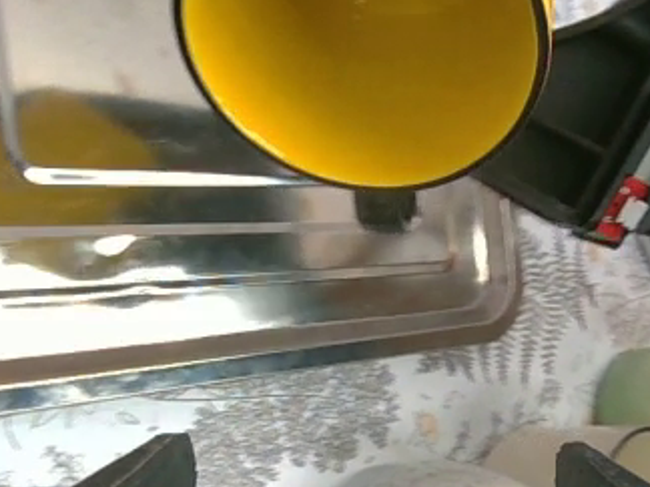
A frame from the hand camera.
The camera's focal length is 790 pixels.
- Would you say the gripper sits to the left of the metal tray at pixel x=15, y=217? True or false?
- False
- Going from the yellow mug at pixel x=362, y=11 to the metal tray at pixel x=15, y=217, what are the camera-frame left/right, up/down and forward/back distances?
- Left 130 mm, then down 42 mm, then forward 77 mm
